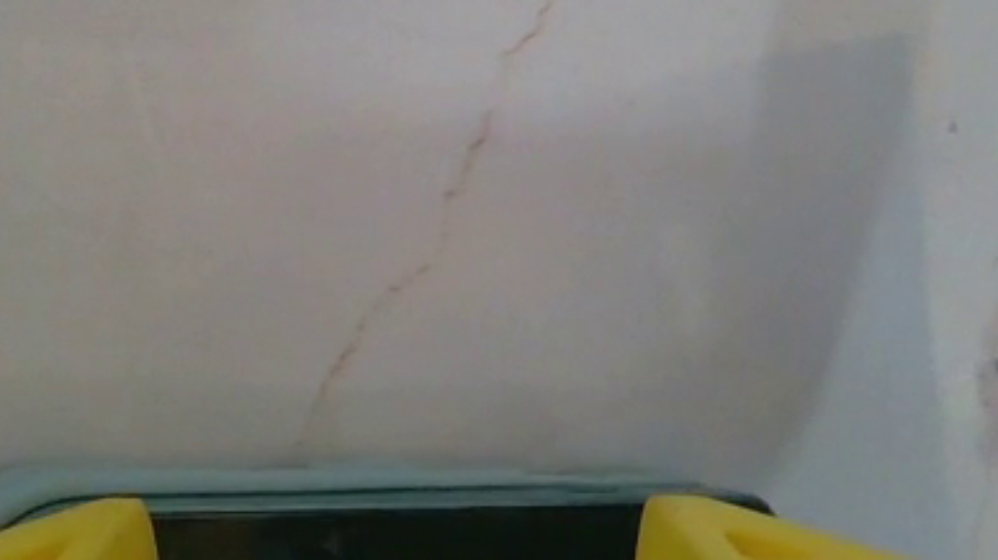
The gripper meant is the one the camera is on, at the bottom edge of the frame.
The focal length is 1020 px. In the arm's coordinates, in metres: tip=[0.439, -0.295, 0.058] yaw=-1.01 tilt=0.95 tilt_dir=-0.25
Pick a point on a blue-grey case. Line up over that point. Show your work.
Blue-grey case: at (327, 484)
Spot straight below the gripper: (196, 508)
Offset right in the image ≈ 0.023 m
Offset up in the image ≈ 0.000 m
Image right, in the arm's axes = (cos(yaw), sin(yaw)) = (cos(-1.01), sin(-1.01)) = (0.532, -0.847)
Image up, in the arm's axes = (-sin(yaw), cos(yaw)) = (0.847, 0.532)
Move = offset right · image right + offset up · image up = 0.023 · (0.532, -0.847) + 0.000 · (0.847, 0.532) = (0.012, -0.019) m
Goal = tip + move = (0.439, -0.295) + (0.012, -0.019) = (0.451, -0.314) m
Length of the move = √(0.012² + (-0.019)²) = 0.022 m
Lined up before the move (within 0.02 m)? 0.022 ≥ 0.02, so no
